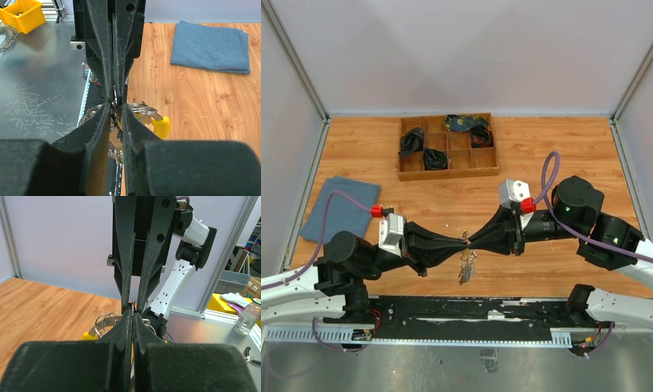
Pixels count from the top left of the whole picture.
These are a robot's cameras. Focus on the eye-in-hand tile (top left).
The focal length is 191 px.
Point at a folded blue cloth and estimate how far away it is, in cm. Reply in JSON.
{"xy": [211, 45], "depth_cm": 63.5}
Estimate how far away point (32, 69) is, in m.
0.642
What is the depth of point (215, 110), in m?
0.523
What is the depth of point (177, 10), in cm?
75.4
